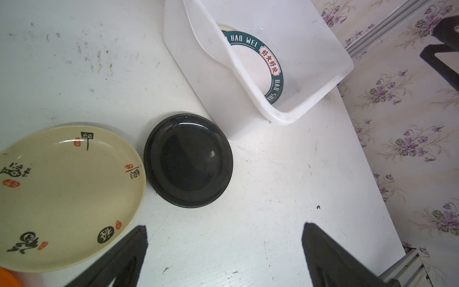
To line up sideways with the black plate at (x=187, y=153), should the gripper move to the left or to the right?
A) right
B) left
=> B
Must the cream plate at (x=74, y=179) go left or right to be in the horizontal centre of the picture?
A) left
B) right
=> B
